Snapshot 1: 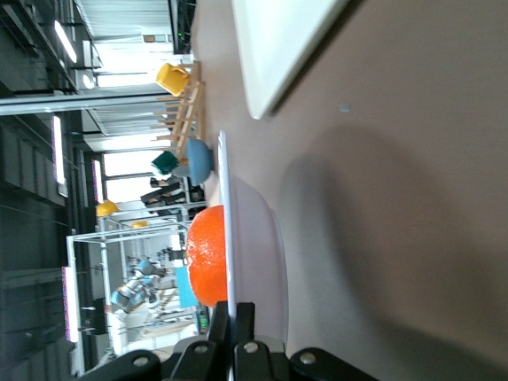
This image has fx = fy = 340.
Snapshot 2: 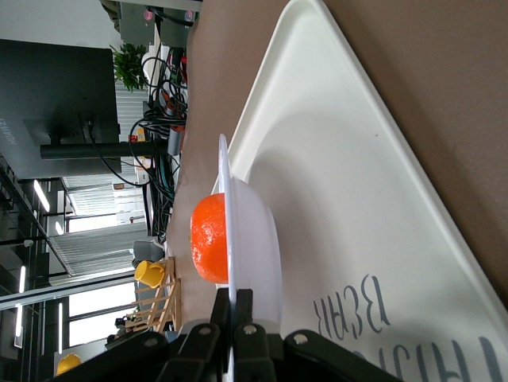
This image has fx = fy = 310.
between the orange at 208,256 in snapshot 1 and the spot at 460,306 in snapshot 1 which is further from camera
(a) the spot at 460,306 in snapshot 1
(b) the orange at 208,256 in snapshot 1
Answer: b
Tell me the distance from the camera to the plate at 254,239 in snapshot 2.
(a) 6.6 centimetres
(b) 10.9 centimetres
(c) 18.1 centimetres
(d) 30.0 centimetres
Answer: c
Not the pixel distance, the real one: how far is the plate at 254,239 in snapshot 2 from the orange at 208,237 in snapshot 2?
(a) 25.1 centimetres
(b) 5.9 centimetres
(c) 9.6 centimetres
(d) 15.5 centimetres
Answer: b
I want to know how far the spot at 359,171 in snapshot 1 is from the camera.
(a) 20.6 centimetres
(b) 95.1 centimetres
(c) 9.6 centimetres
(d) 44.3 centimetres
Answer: a
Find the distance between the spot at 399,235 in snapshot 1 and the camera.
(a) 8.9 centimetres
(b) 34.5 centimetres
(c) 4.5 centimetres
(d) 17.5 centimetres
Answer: d
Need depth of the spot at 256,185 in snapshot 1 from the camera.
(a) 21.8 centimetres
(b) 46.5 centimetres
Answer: b
